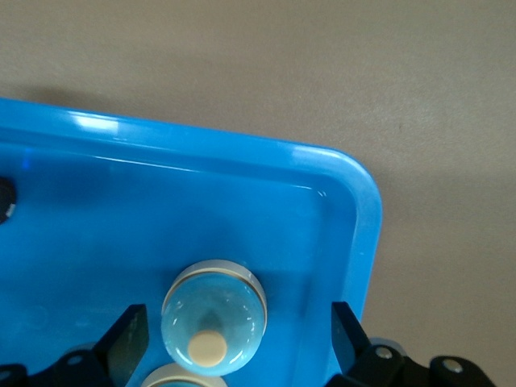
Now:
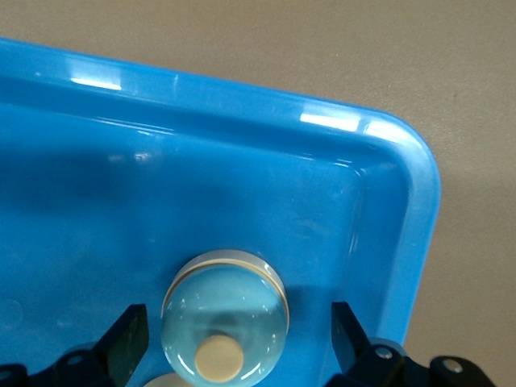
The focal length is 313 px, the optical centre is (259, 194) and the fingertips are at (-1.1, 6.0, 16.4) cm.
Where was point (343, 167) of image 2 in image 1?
[307, 189]
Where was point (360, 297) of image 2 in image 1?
[325, 295]
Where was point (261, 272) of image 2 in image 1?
[242, 278]
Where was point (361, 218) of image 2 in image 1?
[324, 230]
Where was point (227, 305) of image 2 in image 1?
[214, 306]
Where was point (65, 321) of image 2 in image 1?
[83, 322]
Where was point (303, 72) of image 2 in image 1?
[273, 111]
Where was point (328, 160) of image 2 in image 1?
[295, 184]
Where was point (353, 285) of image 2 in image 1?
[319, 285]
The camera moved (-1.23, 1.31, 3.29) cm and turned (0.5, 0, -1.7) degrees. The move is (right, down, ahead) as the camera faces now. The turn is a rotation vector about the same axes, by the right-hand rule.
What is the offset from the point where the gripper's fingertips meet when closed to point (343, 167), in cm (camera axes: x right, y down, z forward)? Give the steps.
Same point in image 1: (307, 189)
Lens distortion: small
Corrected for the turn = (307, 189) rotated by (-0.5, 0, 1.7) degrees = (307, 193)
Parallax in x = 307 − 343 = -36 px
Pixels from centre = 307 − 259 = 48 px
Depth = (focal length × move right − pixels from centre × move ahead) ÷ parallax = (313 × (-1.23) − 48 × 3.29) ÷ (-36) = (-384.99 − 157.92) ÷ (-36) = -542.91 ÷ (-36) = 15.1 cm
Right of the camera = (x − centre x) × depth ÷ focal length = (343 − 259) × 15.1 ÷ 313 = 4.1 cm
Down from the camera = (y − centre y) × depth ÷ focal length = (167 − 194) × 15.1 ÷ 313 = -1.3 cm
From the fingertips = (right, down, depth) − fingertips = (4.1, -1.3, 15.1) − (-1.1, 6.0, 16.4) = (5.2, -7.3, -1.3) cm
Between the fingers? no
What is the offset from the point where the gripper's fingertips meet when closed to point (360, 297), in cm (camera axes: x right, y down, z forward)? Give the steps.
Same point in image 1: (325, 295)
Lens distortion: small
Corrected for the turn = (325, 295) rotated by (-0.5, 0, 1.7) degrees = (322, 300)
Parallax in x = 322 − 360 = -38 px
Pixels from centre = 322 − 259 = 63 px
Depth = (focal length × move right − pixels from centre × move ahead) ÷ parallax = (313 × (-1.23) − 63 × 3.29) ÷ (-38) = (-384.99 − 207.27) ÷ (-38) = -592.26 ÷ (-38) = 15.6 cm
Right of the camera = (x − centre x) × depth ÷ focal length = (360 − 259) × 15.6 ÷ 313 = 5.0 cm
Down from the camera = (y − centre y) × depth ÷ focal length = (297 − 194) × 15.6 ÷ 313 = 5.1 cm
From the fingertips = (right, down, depth) − fingertips = (5.0, 5.1, 15.6) − (-1.1, 6.0, 16.4) = (6.1, -0.9, -0.8) cm
Between the fingers? no
